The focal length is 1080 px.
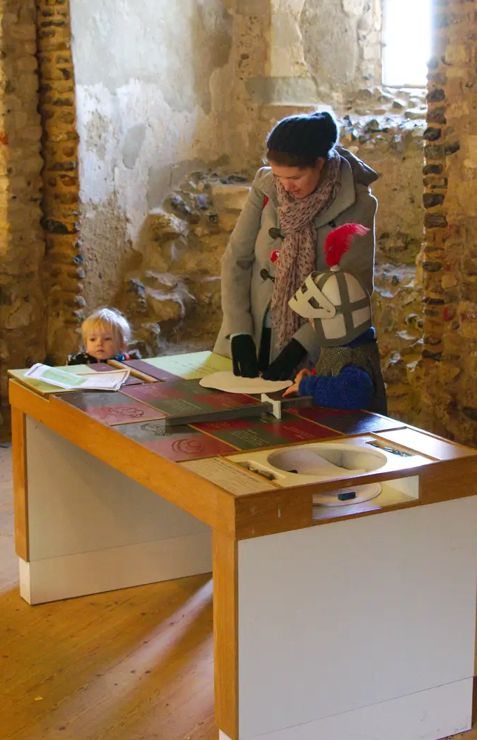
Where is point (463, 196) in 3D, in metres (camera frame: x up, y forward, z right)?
(0.70, 4.33, 0.91)

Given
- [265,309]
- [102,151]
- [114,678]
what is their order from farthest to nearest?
[102,151] > [265,309] > [114,678]

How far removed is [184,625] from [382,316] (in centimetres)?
237

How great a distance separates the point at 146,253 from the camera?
608cm

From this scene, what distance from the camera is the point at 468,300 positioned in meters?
4.39

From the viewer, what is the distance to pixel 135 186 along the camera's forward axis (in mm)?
5970

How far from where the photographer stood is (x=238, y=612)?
2.46 metres

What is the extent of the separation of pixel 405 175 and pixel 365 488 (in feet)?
11.4

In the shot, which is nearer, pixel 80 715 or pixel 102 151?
pixel 80 715

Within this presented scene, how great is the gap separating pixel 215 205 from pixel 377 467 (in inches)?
147

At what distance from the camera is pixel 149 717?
2976 millimetres

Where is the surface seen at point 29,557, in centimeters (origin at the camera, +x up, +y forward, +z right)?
(-61, 363, -69)

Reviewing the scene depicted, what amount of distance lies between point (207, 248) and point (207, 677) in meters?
3.35

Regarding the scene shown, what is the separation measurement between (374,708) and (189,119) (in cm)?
422

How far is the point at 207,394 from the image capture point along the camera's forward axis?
3305 millimetres

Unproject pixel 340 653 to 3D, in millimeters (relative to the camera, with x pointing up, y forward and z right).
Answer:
(-674, 2619, 244)

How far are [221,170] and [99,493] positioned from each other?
3.20m

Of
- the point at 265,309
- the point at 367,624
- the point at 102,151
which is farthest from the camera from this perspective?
the point at 102,151

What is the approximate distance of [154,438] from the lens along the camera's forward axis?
2883mm

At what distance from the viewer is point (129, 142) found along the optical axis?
586 cm

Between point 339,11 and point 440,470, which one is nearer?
point 440,470

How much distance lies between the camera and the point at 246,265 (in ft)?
12.5

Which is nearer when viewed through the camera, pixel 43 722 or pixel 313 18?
pixel 43 722
